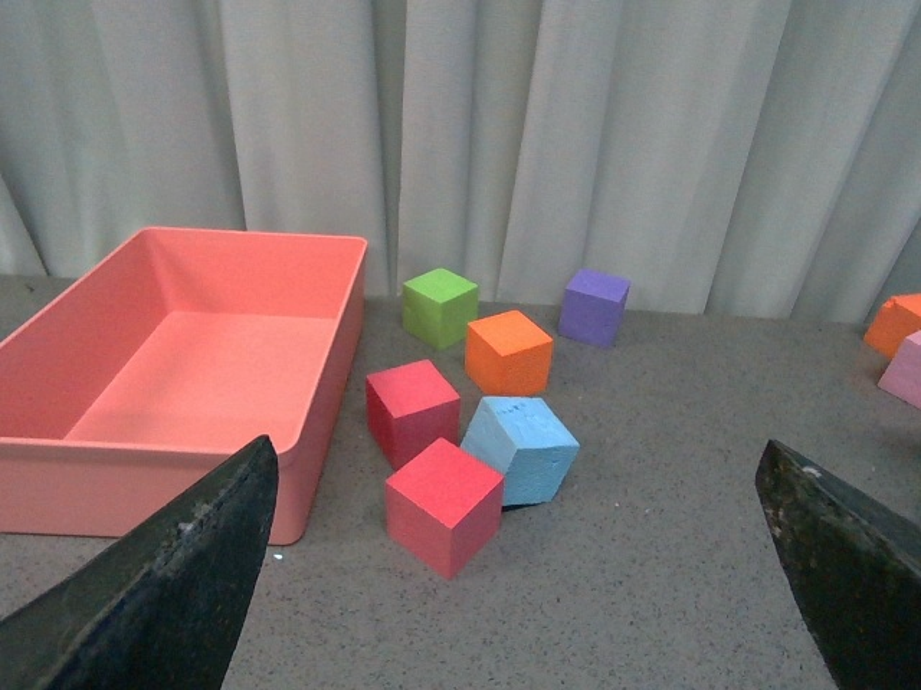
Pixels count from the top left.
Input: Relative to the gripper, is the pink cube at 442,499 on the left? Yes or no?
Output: Yes
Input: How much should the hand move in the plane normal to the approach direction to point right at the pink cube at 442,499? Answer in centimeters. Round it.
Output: 2 cm to the left, 20 cm down
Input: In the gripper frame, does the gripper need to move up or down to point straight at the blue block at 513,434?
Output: Down
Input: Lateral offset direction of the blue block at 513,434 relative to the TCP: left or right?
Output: Right
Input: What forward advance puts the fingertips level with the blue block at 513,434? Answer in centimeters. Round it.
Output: 25 cm
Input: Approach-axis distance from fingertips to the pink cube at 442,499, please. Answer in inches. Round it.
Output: 8 in
